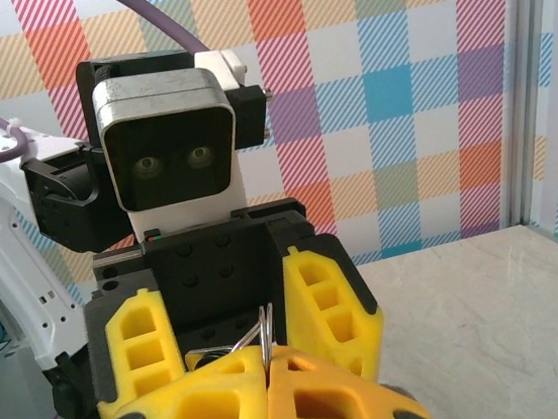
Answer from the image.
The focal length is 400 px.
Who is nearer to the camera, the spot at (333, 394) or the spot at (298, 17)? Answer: spot at (333, 394)
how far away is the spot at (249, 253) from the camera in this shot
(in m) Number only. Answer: 0.17
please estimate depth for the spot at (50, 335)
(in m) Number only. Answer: 0.41
